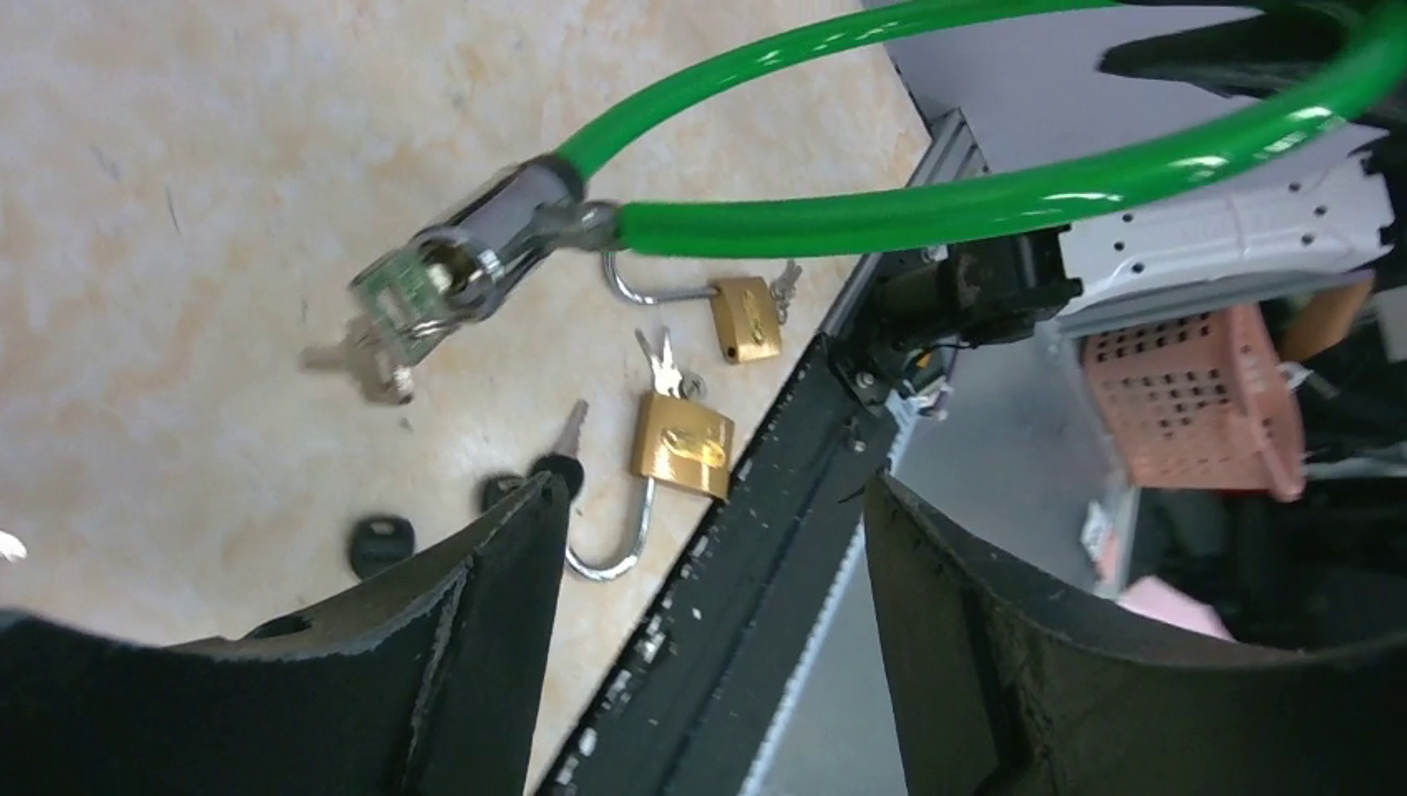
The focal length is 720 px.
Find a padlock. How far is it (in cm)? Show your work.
Position in the image: (681, 455)
Opposite edges: (674, 484), (696, 402)
Size in the image = sqrt((696 - 674)**2 + (484 - 402)**2) = 85 px
Physical size ~ 5.1 cm
Distance = focal length * physical size / size in the image = 720 * 5.1 / 85 = 43.2 cm
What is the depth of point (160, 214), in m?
0.273
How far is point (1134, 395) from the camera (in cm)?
88.0
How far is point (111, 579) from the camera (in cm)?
24.8
